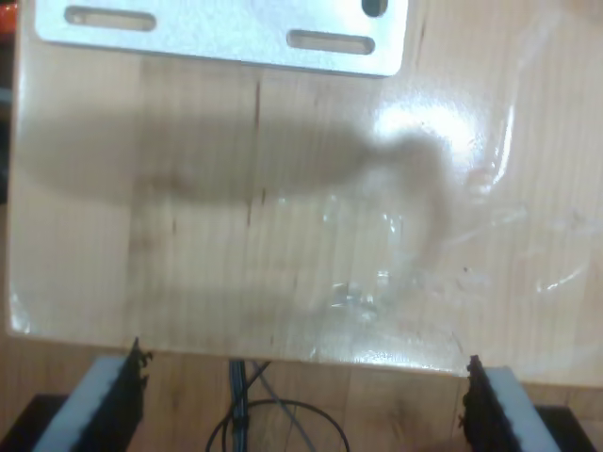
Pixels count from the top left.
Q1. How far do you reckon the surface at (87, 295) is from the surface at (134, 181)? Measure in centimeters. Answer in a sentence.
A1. The surface at (134, 181) lies at a distance from the surface at (87, 295) of about 4.8 cm.

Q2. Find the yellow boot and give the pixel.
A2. I can't spot any yellow boot.

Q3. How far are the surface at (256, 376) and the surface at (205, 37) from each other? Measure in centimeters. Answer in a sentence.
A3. The distance of the surface at (256, 376) from the surface at (205, 37) is about 65.2 cm.

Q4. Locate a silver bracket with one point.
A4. (225, 39)

